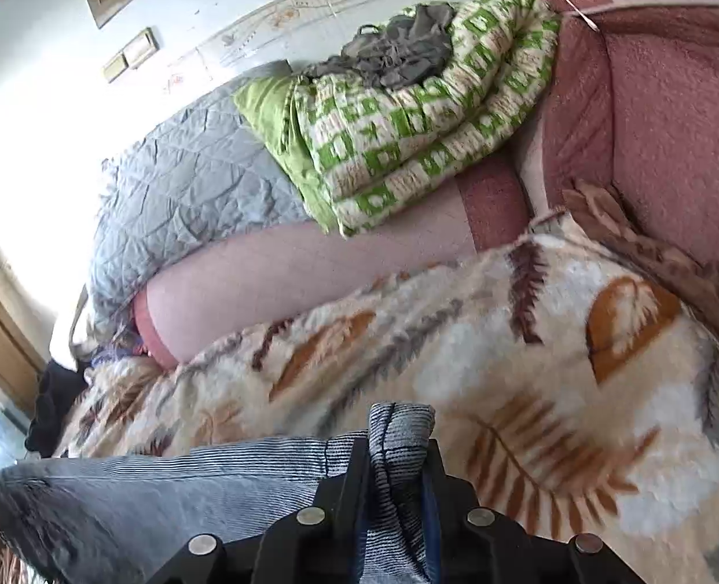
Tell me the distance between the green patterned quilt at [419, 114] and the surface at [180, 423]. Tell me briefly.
Roughly 54.1 cm in a straight line.
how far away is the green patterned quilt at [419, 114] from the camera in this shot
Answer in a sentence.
I'd say 38.7 cm.
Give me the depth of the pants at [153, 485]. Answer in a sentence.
I'd estimate 14.2 cm.
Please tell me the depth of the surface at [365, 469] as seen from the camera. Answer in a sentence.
The depth is 9.4 cm.
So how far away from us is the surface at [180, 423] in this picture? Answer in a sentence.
The depth is 47.4 cm.
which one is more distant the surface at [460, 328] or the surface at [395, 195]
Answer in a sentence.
That's the surface at [395, 195].
